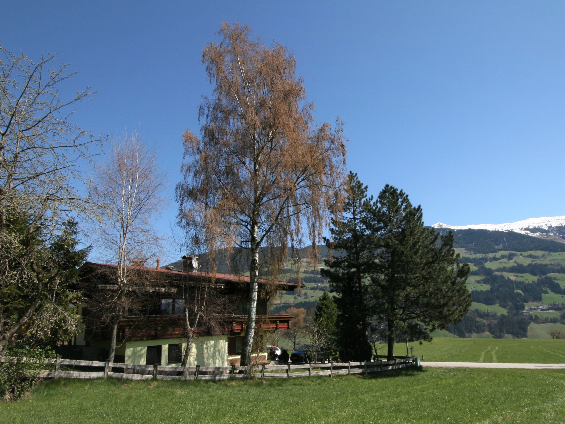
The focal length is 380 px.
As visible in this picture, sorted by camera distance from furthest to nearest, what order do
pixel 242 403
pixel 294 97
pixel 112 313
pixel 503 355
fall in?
pixel 503 355
pixel 294 97
pixel 112 313
pixel 242 403

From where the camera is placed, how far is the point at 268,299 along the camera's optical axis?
72.6 feet

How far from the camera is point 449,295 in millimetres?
26778

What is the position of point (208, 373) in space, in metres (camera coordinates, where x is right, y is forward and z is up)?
(-3.28, 16.82, -7.16)

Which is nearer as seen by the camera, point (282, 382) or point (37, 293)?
point (37, 293)

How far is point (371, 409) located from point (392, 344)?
1813 centimetres

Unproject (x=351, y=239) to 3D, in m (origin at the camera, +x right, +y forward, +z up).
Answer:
(5.39, 29.38, -2.11)

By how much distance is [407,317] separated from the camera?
1079 inches

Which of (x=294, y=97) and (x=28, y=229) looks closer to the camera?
(x=28, y=229)

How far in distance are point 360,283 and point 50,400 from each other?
73.3 ft

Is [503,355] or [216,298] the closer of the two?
[216,298]

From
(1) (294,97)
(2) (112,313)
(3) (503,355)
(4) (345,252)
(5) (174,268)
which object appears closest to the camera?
(2) (112,313)

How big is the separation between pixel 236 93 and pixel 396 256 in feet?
52.0

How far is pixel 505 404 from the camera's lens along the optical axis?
560 inches

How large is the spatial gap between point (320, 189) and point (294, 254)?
3.24 meters

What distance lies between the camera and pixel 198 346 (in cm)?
2156

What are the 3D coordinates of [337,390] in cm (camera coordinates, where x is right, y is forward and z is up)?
(246, 1695, -799)

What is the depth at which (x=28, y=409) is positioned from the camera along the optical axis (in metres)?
9.51

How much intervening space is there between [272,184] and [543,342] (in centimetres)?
6852

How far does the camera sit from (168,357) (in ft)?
66.9

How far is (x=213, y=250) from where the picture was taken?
16.1m

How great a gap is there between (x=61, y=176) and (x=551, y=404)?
18460 mm

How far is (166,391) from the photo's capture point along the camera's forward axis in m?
13.6
